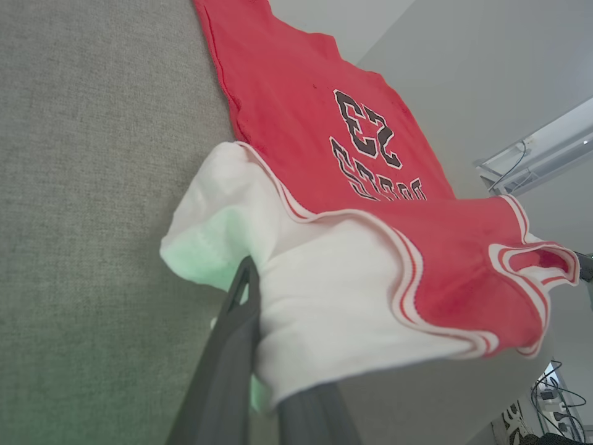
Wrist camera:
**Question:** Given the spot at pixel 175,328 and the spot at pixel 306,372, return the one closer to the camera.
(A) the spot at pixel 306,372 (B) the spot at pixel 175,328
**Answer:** (A) the spot at pixel 306,372

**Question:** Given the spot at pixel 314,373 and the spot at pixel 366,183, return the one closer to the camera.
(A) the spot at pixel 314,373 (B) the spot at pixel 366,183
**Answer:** (A) the spot at pixel 314,373

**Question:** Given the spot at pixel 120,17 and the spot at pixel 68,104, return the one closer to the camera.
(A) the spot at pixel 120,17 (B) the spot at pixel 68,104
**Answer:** (B) the spot at pixel 68,104

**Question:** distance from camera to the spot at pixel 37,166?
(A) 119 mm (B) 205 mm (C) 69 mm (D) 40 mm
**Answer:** (A) 119 mm

